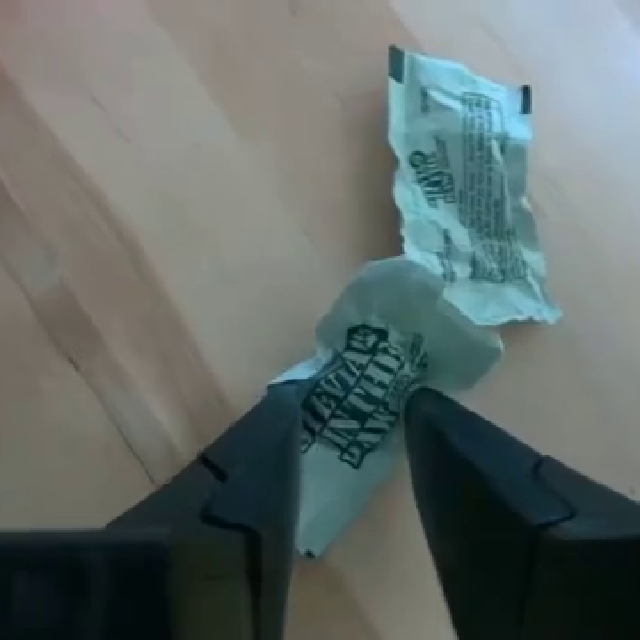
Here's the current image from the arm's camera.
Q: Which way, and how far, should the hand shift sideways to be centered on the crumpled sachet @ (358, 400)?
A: About 0.1 inches to the left, I think.
